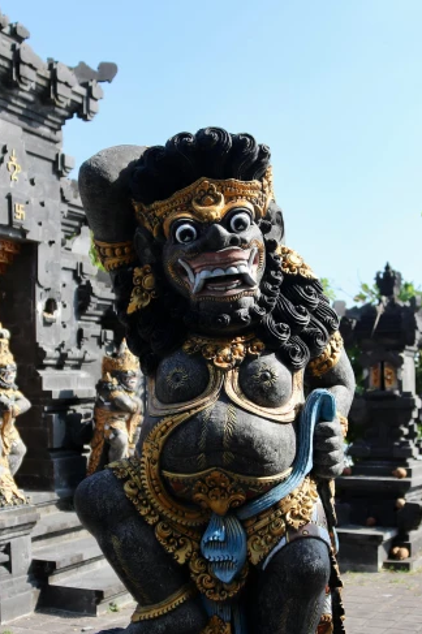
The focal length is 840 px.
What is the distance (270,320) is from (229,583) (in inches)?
41.6

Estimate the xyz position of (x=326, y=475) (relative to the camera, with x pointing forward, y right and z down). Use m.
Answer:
(3.47, 0.48, 0.66)

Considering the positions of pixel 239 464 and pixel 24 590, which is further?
pixel 24 590

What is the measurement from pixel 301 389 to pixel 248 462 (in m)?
0.49

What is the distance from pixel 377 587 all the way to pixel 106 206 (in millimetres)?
7444

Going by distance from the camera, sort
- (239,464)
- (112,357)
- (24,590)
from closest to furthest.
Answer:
(239,464) < (24,590) < (112,357)

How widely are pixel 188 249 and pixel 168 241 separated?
130mm

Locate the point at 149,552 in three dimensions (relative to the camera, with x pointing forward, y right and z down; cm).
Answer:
(327, -24, 93)

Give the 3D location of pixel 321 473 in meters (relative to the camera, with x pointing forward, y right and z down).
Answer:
(3.47, 0.46, 0.65)

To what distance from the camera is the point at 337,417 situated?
357cm

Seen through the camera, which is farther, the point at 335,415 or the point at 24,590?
the point at 24,590

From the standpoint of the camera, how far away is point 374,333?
1233 cm

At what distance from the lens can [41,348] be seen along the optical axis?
11093 mm

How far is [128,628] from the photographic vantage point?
332 cm

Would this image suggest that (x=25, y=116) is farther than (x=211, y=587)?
Yes

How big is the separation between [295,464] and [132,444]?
7206mm

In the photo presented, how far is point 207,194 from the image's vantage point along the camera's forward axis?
3420 mm

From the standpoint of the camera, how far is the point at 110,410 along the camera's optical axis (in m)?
10.1

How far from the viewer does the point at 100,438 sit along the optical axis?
10.1 m

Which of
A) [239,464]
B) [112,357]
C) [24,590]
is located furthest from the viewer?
[112,357]

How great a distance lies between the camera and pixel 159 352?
3.55 metres

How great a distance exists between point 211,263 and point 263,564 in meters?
1.19

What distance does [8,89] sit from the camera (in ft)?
35.1
